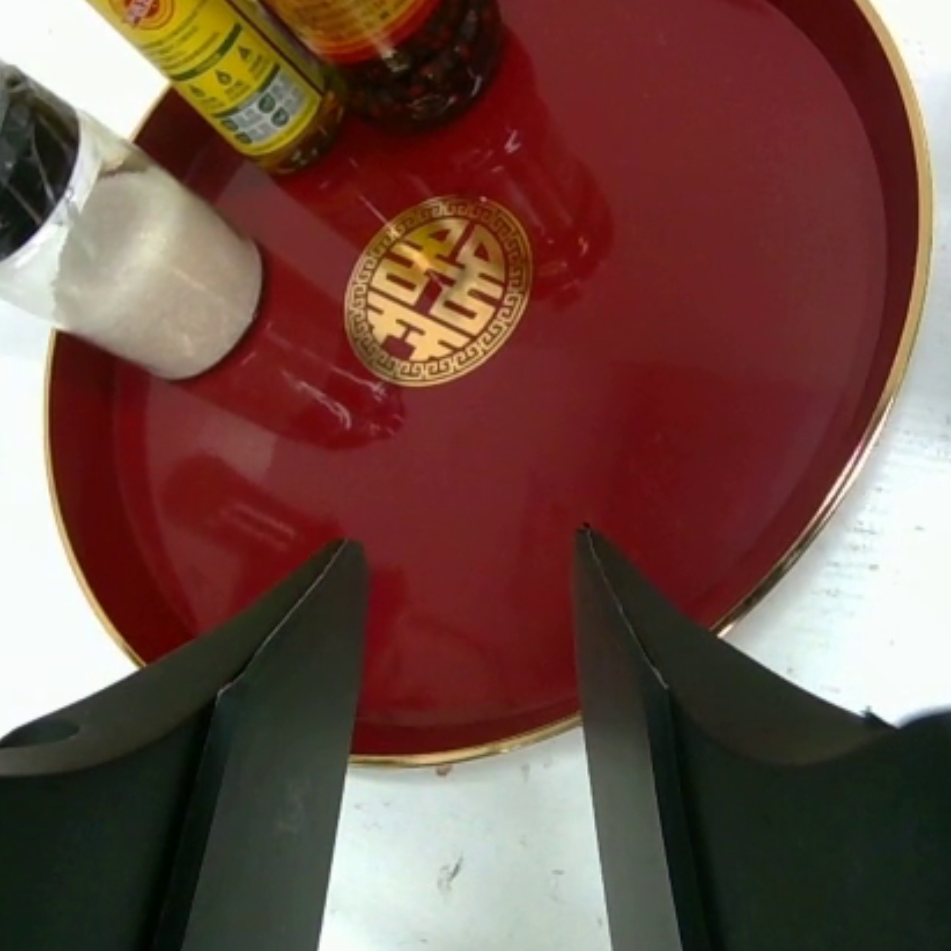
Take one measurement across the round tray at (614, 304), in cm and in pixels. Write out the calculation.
Actual size ≈ 28.8 cm
Edge pixels: (101, 617), (885, 34)
Apparent size = √((885 - 101)² + (617 - 34)²) = 977 px
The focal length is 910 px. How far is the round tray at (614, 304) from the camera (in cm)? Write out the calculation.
Distance = focal length × actual size / apparent size = 910 × 28.8 / 977 = 26.8 cm
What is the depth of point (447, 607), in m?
0.27
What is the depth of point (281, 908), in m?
0.09
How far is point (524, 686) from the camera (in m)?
0.25
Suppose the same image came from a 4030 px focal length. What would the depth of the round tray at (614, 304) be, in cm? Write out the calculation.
Distance = focal length × actual size / apparent size = 4030 × 28.8 / 977 = 118.8 cm
